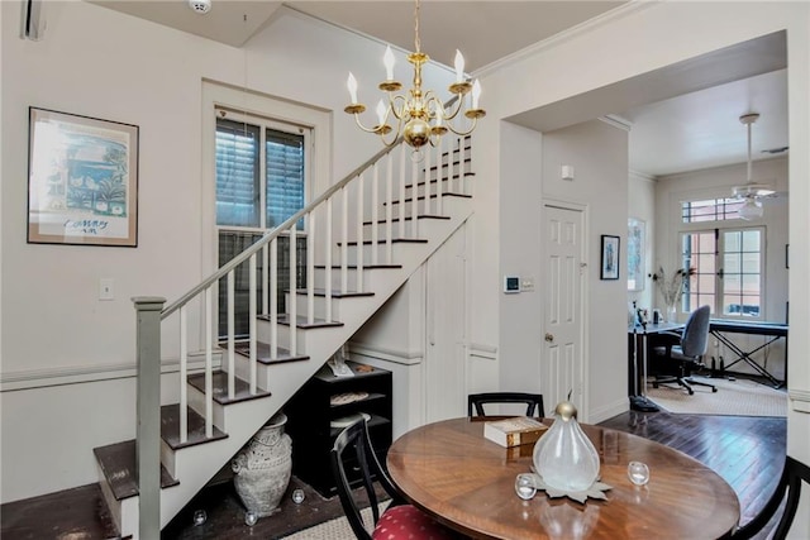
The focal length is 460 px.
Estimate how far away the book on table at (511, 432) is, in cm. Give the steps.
Opposite edges: (483, 436), (547, 427)
Real size ≈ 28.0 cm
Size in pixels = sqrt((547 - 483)^2 + (436 - 427)^2) = 65 px
Distance = focal length * real size / size in pixels = 460 * 28.0 / 65 = 198.2 cm
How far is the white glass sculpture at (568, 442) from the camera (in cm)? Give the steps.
Opposite edges: (565, 401), (565, 493)
Real size ≈ 31.0 cm
Size in pixels = 493 - 401 = 92 px
Distance = focal length * real size / size in pixels = 460 * 31.0 / 92 = 155.0 cm
